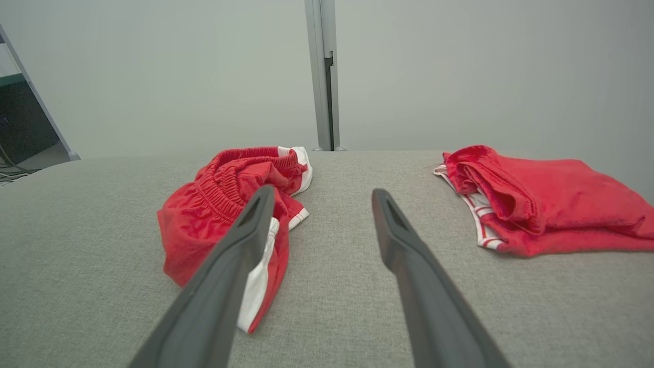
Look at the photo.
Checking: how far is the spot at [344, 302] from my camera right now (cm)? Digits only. 19.4
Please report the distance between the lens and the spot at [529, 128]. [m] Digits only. 0.629
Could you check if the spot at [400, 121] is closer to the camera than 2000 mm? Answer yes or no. yes
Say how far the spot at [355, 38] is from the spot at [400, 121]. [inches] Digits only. 9.4
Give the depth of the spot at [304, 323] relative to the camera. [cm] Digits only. 18.2
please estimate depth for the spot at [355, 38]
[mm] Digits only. 590
